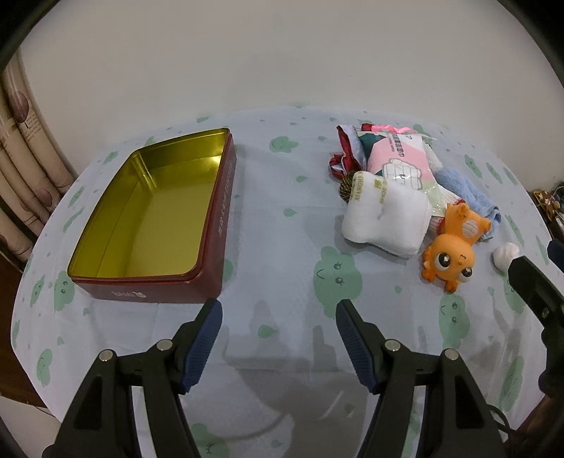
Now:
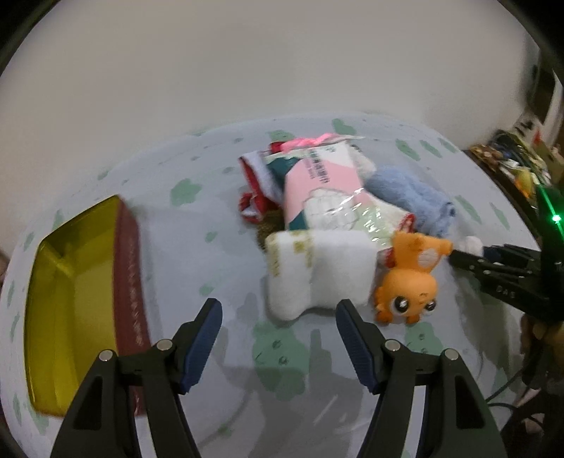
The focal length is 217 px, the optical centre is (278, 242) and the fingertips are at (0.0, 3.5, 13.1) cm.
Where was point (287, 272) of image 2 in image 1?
[365, 199]
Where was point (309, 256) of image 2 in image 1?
[383, 194]
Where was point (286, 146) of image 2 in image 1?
[374, 128]
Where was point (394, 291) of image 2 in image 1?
[440, 248]
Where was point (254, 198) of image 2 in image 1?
[343, 158]
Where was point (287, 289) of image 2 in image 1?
[361, 213]
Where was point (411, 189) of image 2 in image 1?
[468, 189]
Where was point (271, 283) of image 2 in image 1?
[350, 206]
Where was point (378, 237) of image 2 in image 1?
[435, 207]
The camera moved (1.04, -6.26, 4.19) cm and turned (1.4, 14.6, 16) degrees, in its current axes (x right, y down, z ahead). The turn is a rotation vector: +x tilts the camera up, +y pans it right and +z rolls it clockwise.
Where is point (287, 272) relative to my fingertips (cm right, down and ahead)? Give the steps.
In image 1: (365, 199)
Lens distortion: small
With the camera's turn undone = (365, 199) rotated by (-1.4, -14.6, -16) degrees = (293, 193)
Shift in y = 193 - 272 = -79 px
Pixels from centre = 193 - 242 = -49 px
Depth = (focal length * move down - pixels from centre * move ahead) / shift = (217 * (-6.26) - (-49) * 4.19) / (-79) = (-1358.42 - (-205.31)) / (-79) = -1153.11 / (-79) = 14.6 cm
Right of the camera = (x - centre x) * depth / focal length = (287 - 278) * 14.6 / 217 = 0.6 cm
Down from the camera = (y - centre y) * depth / focal length = (272 - 242) * 14.6 / 217 = 2.0 cm
Offset = (right, down, depth) - fingertips = (0.6, 2.0, 14.6) - (0.0, 3.5, 13.1) = (0.6, -1.5, 1.5) cm
Is that point where the fingertips would close? no
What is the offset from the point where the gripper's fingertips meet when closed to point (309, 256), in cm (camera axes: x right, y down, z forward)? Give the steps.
In image 1: (383, 194)
Lens distortion: too large to triangulate
Depth ~ 14.1 cm
Right of the camera = (x - centre x) * depth / focal length = (309 - 278) * 14.1 / 217 = 2.0 cm
Down from the camera = (y - centre y) * depth / focal length = (256 - 242) * 14.1 / 217 = 0.9 cm
Offset = (right, down, depth) - fingertips = (2.0, 0.9, 14.1) - (0.0, 3.5, 13.1) = (2.0, -2.6, 1.0) cm
Is that point where the fingertips would close? no
